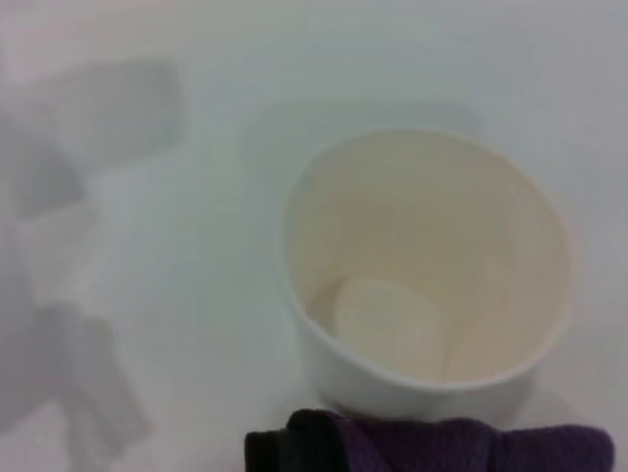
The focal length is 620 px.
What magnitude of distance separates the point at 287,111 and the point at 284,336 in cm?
11.3

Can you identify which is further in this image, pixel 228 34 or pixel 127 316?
pixel 228 34

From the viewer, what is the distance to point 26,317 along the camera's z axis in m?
0.237

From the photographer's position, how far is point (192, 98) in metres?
0.295

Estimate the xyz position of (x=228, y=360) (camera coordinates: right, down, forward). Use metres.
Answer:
(-0.032, 0.048, 0.236)

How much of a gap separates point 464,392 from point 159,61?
20.7cm

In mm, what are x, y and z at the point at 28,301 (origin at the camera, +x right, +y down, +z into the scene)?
(-109, 25, 241)

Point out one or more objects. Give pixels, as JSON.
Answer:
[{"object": "cup", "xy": [429, 290]}]

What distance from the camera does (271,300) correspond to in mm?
250

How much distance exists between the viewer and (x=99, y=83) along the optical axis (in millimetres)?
294

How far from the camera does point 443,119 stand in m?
0.304

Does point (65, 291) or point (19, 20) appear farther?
point (19, 20)

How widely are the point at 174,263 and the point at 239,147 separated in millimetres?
64

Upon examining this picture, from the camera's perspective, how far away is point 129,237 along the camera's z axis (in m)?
0.258

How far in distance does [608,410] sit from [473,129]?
139 mm

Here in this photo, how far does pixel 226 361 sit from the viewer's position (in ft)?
0.774

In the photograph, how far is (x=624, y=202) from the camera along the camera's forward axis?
0.950ft
